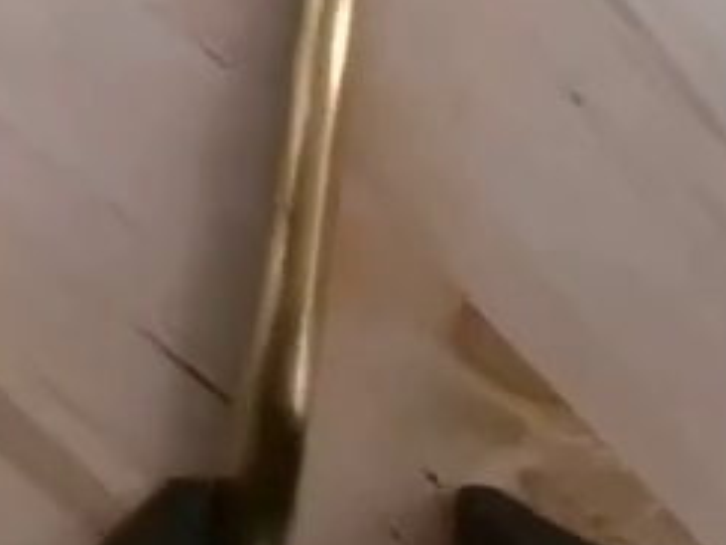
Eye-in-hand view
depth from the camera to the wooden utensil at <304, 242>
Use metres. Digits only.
0.096
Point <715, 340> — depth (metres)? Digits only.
0.102
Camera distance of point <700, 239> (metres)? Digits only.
0.101
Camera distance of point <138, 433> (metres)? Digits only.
0.097
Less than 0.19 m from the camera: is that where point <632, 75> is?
yes
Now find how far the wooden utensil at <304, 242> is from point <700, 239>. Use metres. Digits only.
0.040
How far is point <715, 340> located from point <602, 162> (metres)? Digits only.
0.022
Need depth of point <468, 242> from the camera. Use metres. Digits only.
0.098
